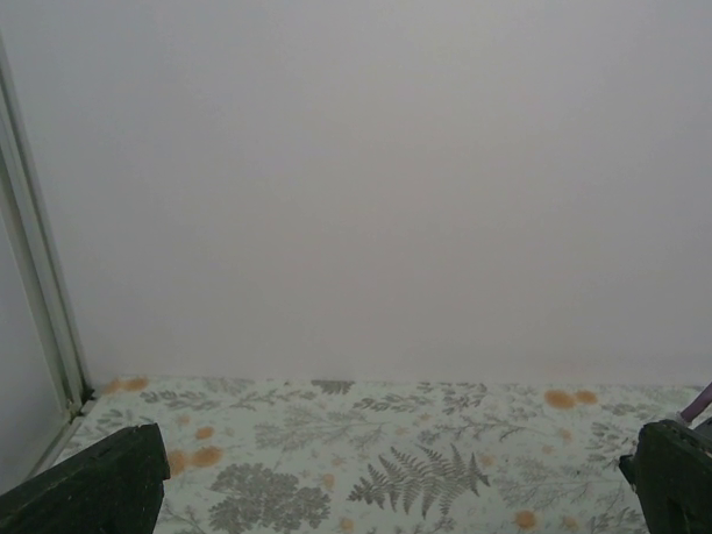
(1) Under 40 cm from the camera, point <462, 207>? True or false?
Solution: False
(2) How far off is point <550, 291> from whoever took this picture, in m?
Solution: The camera is 0.629 m from point <550, 291>.
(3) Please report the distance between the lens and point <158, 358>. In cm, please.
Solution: Roughly 69.1 cm from the viewpoint.
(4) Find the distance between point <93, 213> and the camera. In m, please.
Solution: That's 0.600 m.
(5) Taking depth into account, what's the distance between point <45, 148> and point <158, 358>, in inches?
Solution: I get 11.4 in.
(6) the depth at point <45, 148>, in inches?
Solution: Somewhere near 22.3 in.
